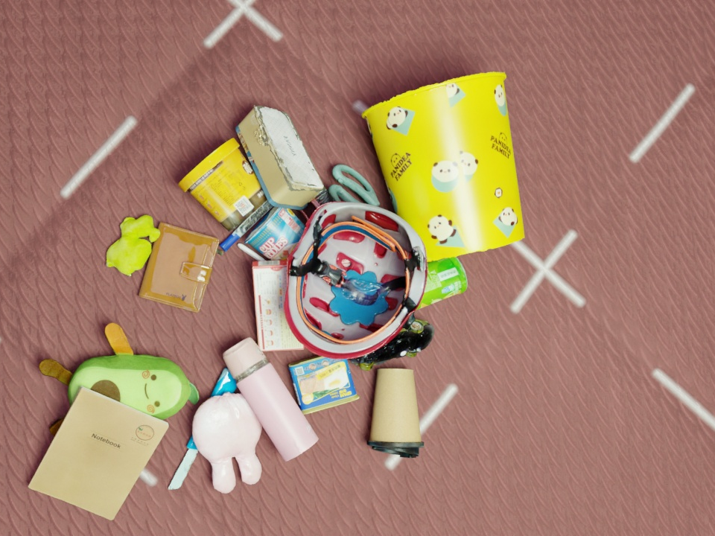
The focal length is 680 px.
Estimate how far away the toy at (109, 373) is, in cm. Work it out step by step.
Edge pixels: (39, 364), (199, 397)
Actual size parallel to the image plane ≈ 26.1 cm
Size in the image = √((199 − 39)² + (397 − 364)²) = 163 px
Distance = focal length × actual size ÷ size in the image = 680 × 26.1 ÷ 163 = 108.9 cm
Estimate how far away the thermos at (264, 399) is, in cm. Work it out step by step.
Edge pixels: (235, 344), (303, 452)
Actual size parallel to the image plane ≈ 20.7 cm
Size in the image = √((303 − 235)² + (452 − 344)²) = 128 px
Distance = focal length × actual size ÷ size in the image = 680 × 20.7 ÷ 128 = 110.0 cm
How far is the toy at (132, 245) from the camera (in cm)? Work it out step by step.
Edge pixels: (147, 214), (119, 271)
Actual size parallel to the image plane ≈ 10.5 cm
Size in the image = √((147 − 119)² + (271 − 214)²) = 64 px
Distance = focal length × actual size ÷ size in the image = 680 × 10.5 ÷ 64 = 111.6 cm
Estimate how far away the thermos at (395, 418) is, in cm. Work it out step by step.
Edge pixels: (404, 368), (394, 454)
Actual size parallel to the image plane ≈ 14.2 cm
Size in the image = √((404 − 394)² + (454 − 368)²) = 87 px
Distance = focal length × actual size ÷ size in the image = 680 × 14.2 ÷ 87 = 111.0 cm
